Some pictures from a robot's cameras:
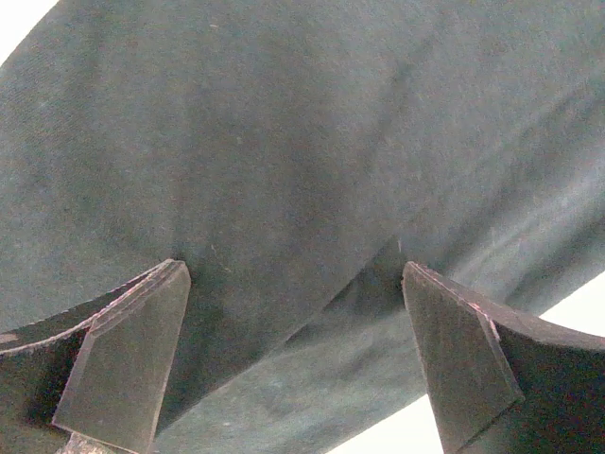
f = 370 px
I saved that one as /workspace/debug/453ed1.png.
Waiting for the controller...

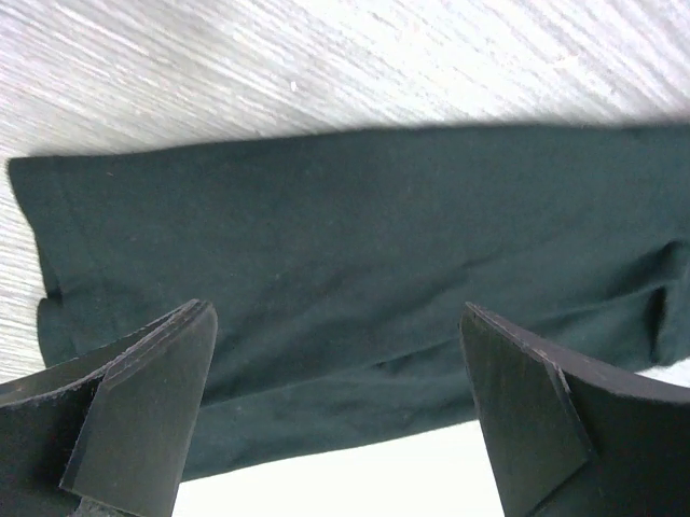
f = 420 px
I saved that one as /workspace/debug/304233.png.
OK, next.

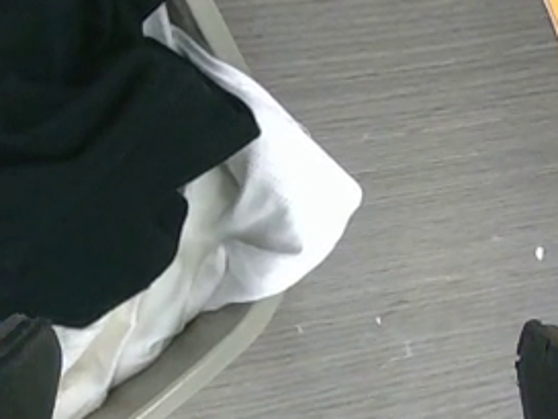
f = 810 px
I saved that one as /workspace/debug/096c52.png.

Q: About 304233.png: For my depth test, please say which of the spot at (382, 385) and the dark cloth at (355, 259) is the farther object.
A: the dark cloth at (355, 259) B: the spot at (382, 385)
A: B
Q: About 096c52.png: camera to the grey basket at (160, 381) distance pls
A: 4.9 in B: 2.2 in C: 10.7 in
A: C
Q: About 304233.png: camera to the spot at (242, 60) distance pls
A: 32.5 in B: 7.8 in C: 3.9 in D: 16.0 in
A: B
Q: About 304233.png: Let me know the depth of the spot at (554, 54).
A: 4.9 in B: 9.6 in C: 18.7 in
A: B
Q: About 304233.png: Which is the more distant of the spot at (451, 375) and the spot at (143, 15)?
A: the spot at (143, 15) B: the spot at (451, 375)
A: B
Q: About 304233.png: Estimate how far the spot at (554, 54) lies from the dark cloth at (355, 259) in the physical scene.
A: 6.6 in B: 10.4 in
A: A
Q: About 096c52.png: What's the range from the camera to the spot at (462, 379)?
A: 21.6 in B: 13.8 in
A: B
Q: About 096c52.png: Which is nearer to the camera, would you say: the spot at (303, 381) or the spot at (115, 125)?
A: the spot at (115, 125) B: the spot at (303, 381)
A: A
